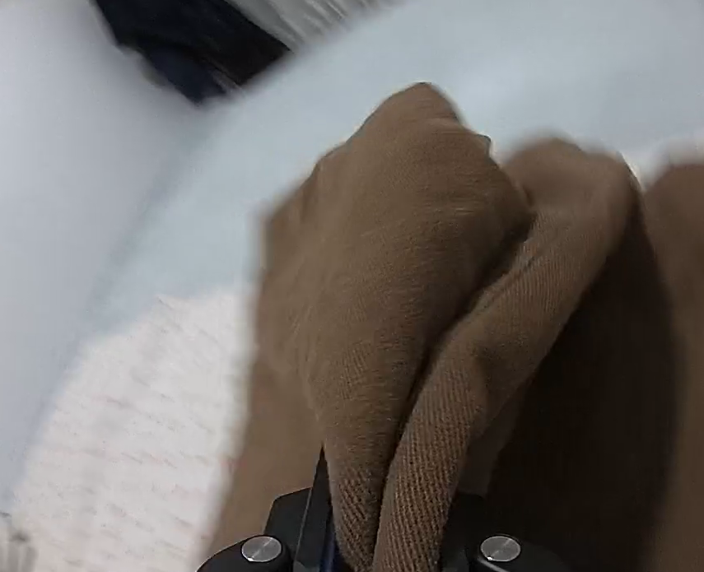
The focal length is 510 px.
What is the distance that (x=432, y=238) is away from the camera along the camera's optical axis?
10.8cm

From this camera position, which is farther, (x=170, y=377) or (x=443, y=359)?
(x=170, y=377)

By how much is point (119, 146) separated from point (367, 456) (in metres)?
2.163

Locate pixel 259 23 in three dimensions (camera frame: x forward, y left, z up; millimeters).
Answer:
(2130, 444, 1229)

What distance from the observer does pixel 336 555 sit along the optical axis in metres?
0.078

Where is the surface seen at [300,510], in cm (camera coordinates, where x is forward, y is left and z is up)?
(8.8, 1.0, -4.2)

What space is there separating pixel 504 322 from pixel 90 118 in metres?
2.165

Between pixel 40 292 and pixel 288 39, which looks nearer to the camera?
pixel 40 292

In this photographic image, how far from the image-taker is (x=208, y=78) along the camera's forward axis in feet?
7.007

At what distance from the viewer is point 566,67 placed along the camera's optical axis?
46.8 centimetres

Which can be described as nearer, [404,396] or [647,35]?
[404,396]

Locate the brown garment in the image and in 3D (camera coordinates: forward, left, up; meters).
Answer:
[421, 318], at (0.101, -0.014, -0.007)

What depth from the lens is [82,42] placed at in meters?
1.841

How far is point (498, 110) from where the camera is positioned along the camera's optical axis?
49.5 centimetres

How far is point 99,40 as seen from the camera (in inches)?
75.27

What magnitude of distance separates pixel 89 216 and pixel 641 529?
1969mm

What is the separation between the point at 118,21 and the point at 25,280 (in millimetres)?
1185

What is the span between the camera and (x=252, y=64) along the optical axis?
211.8 centimetres
